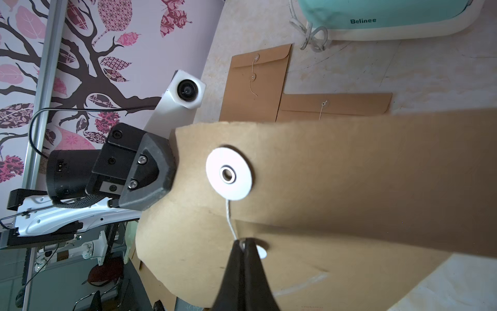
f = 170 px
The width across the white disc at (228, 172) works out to 26 millimeters.
